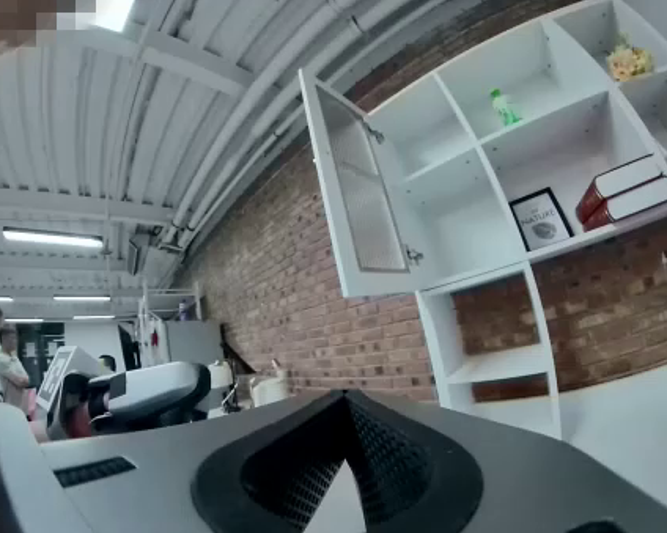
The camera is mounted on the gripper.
Q1. distance from camera to point <200, 85>?
A1. 132.6 centimeters

Q2. Looking at this photo, what's the depth of point <474, 220>?
A2. 72.5 centimeters

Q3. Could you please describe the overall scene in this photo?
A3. This is a tilted, wide-angle view of an indoor space with a brick wall and a pale ceiling with exposed beams and pipes. A white shelving unit on the right holds a few small items, and part of the gripper fills the bottom of the view. Equipment and people can be seen in the background on the left.

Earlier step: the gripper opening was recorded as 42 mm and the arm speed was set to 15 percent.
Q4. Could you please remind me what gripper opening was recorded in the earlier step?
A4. 42 mm

Q5. Report the depth value at the open door @ <357, 191>.
A5. 54.6 centimeters

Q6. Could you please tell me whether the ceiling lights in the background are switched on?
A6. Yes, they are on.

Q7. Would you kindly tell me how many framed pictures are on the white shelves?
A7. There is one framed picture on the shelves.

